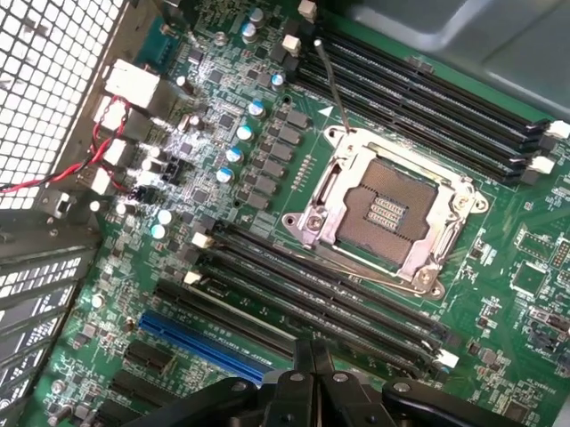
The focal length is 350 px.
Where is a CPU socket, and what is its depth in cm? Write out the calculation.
Pixel: (386, 202)
Edge pixels: (318, 183), (451, 248)
Span in pixels = sqrt((451 - 318)^2 + (248 - 183)^2) = 148 px
Real span ≈ 8.4 cm
Depth = focal length * real span / span in pixels = 350 * 8.4 / 148 = 19.9 cm
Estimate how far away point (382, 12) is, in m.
0.19
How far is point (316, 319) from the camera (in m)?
0.21
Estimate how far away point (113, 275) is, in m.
0.21
